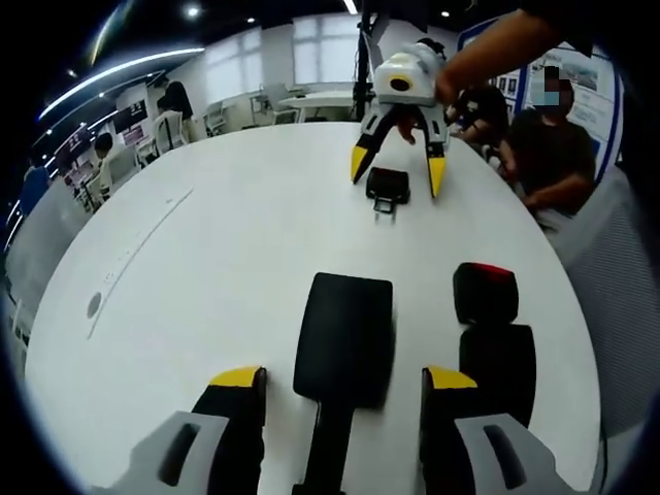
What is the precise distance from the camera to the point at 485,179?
30.5 centimetres

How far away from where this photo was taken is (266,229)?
212 millimetres

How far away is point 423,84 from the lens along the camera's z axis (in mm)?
177

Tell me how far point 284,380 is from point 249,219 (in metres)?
0.175

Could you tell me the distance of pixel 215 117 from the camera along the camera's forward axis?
3.186 metres

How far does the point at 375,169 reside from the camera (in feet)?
0.798

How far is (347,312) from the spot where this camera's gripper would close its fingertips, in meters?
0.032

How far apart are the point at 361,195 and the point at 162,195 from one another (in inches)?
14.70

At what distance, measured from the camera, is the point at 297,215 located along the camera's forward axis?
0.741 ft

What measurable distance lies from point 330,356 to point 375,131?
0.856 ft

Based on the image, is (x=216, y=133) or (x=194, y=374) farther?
(x=216, y=133)

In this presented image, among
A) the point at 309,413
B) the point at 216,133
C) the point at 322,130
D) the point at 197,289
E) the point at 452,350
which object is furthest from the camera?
the point at 216,133

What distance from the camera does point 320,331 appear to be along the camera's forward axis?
0.112 metres

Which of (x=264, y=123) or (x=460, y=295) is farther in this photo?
(x=264, y=123)

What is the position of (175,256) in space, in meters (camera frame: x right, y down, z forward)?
(-0.179, -0.008, 0.191)

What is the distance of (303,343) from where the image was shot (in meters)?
0.109

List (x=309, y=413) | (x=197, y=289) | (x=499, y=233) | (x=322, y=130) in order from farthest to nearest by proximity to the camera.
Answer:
(x=322, y=130), (x=499, y=233), (x=197, y=289), (x=309, y=413)

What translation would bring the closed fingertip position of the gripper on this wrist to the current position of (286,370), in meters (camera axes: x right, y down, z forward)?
(-0.037, 0.008, 0.007)

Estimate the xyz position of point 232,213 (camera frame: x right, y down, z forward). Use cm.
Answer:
(-12.8, -5.9, 23.4)

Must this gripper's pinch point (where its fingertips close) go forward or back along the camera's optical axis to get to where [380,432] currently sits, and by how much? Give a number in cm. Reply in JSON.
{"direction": "back", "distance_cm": 2.0}

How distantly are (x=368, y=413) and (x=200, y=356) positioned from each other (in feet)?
0.393

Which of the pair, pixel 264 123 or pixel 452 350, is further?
pixel 264 123

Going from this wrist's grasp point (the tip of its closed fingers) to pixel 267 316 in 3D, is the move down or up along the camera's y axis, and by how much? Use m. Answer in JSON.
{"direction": "up", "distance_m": 0.021}

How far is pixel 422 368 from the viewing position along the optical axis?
12.1 cm

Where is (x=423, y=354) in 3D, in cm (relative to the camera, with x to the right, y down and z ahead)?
(5.5, 5.9, 12.7)

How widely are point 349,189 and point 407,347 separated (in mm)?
199
